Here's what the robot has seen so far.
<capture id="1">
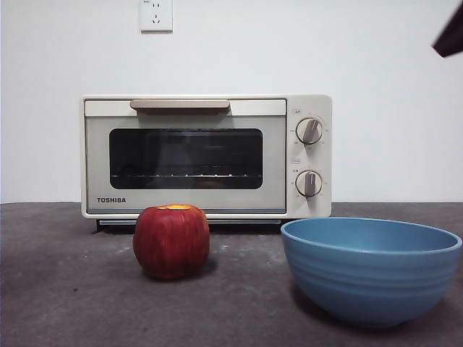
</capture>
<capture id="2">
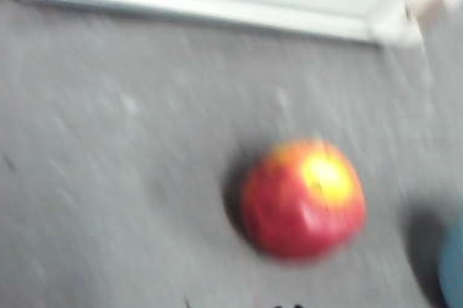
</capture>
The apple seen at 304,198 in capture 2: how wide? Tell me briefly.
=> Around 7.8 cm across.
